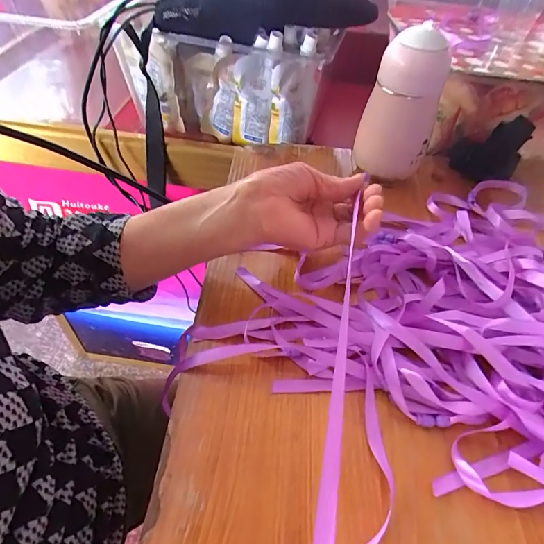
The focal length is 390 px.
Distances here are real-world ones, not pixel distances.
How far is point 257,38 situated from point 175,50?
0.399 feet

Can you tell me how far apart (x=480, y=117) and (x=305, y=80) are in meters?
0.24

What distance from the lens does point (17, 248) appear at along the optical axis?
0.962 feet

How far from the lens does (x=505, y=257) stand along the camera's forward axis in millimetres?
344

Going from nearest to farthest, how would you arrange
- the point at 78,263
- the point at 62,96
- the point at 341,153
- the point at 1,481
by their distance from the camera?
the point at 1,481 < the point at 78,263 < the point at 341,153 < the point at 62,96

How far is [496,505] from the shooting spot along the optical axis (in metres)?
0.24

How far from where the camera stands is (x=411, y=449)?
26.2 cm

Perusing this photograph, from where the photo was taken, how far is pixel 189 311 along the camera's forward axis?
2.810 feet

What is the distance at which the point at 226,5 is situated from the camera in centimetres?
45.9

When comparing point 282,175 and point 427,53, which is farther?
point 427,53

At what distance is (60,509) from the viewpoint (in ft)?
0.91

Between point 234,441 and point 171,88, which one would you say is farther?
point 171,88

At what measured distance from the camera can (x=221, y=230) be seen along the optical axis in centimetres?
29.9

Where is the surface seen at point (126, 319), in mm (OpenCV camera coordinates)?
(-338, 110, 913)

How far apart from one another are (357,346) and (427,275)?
0.372 feet

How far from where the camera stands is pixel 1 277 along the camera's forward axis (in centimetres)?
28.5

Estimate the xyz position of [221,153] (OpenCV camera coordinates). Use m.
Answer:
(-0.069, -0.162, 0.535)

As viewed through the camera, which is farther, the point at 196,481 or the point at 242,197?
the point at 242,197

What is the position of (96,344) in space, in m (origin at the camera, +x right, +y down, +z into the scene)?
(-0.457, 0.189, 1.025)

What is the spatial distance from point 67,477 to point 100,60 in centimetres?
46.4

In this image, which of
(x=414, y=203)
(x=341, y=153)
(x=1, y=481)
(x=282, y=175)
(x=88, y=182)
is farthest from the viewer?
(x=88, y=182)

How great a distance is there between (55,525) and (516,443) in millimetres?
321

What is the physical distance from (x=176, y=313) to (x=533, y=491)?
728 millimetres
